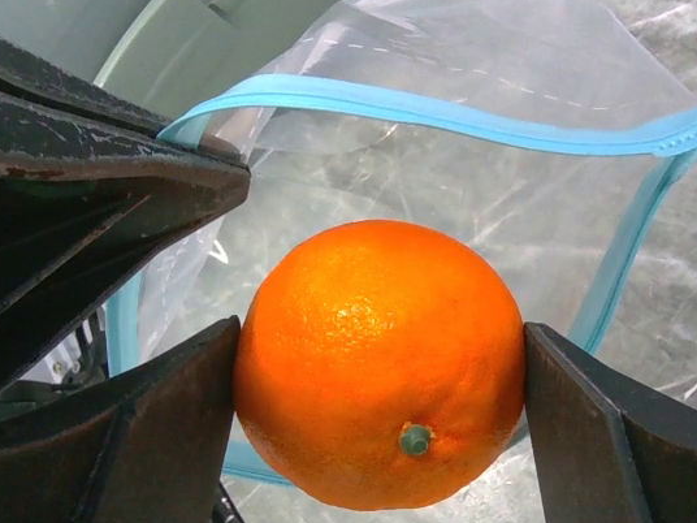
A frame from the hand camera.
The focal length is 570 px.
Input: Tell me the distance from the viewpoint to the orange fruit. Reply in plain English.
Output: The depth of the orange fruit is 118 millimeters.
